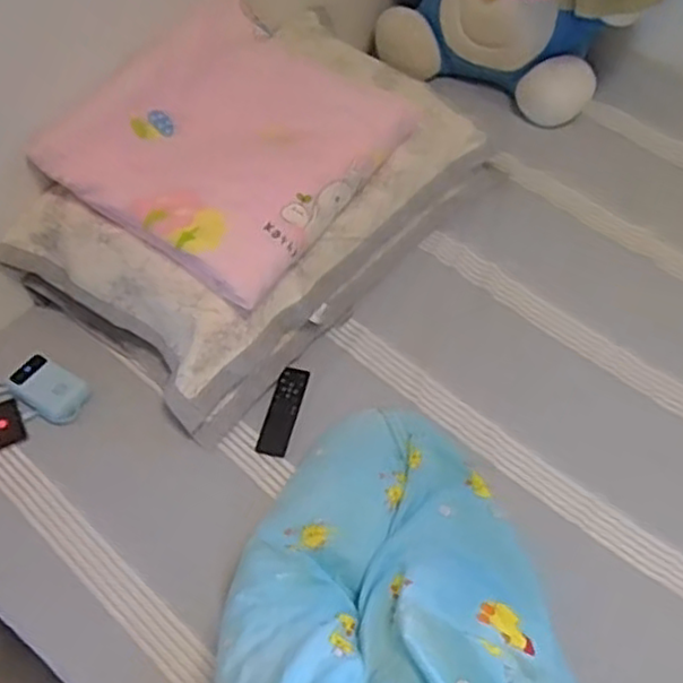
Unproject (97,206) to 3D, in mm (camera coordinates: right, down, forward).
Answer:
(-316, -175, 997)

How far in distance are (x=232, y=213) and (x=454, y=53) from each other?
2.044 feet

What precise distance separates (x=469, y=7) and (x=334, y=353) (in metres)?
0.638

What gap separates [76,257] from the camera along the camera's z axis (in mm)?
1017

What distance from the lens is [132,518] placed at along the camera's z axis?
39.36 inches

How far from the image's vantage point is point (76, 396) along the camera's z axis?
1.035m

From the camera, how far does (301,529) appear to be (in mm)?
855

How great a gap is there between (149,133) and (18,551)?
56.5cm

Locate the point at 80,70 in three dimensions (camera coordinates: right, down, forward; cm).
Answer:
(-35.0, -36.4, 103.3)

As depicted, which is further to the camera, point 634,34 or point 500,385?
point 634,34

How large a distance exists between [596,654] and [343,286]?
0.595 meters

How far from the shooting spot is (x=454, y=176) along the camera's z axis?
1200 mm

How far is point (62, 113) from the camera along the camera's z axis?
1011 millimetres

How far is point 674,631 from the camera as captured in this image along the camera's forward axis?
0.935 m

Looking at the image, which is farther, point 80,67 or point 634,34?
point 634,34

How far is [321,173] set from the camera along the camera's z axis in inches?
40.05

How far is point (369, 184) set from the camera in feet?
3.581

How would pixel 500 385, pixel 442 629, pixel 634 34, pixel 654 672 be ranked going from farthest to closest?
1. pixel 634 34
2. pixel 500 385
3. pixel 654 672
4. pixel 442 629

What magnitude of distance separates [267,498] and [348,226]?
39.1cm

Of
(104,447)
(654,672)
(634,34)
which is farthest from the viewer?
(634,34)

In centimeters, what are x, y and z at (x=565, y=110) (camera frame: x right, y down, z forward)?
(38.6, -39.8, 133.0)

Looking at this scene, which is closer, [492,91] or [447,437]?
[447,437]

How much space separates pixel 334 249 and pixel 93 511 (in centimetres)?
47.5
